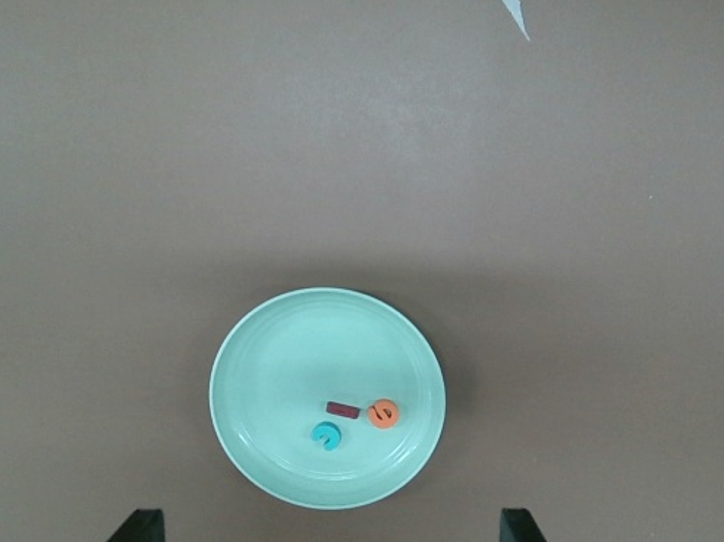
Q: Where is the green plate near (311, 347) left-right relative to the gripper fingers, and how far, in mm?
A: 40 left
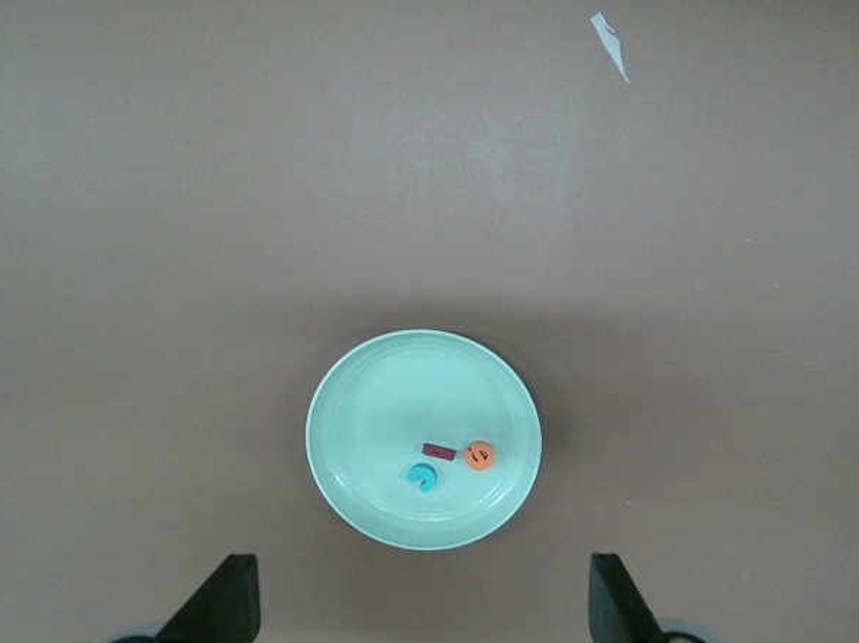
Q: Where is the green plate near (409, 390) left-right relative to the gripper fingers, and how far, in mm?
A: 35 left
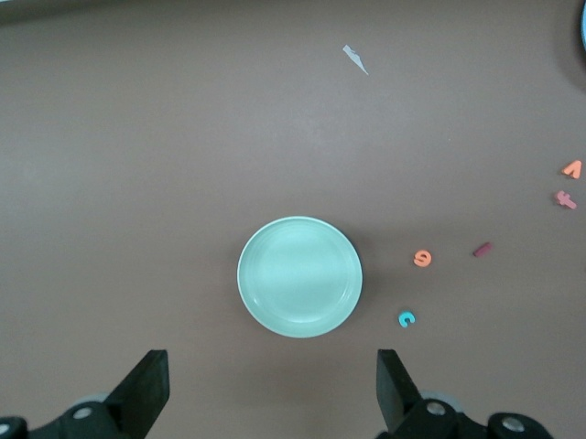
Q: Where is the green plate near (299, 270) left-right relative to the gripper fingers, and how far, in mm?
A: 16 right
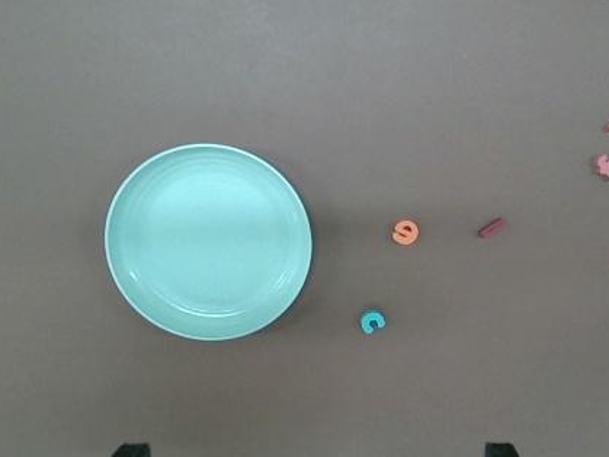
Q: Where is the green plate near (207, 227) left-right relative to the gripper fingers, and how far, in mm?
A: 139 left
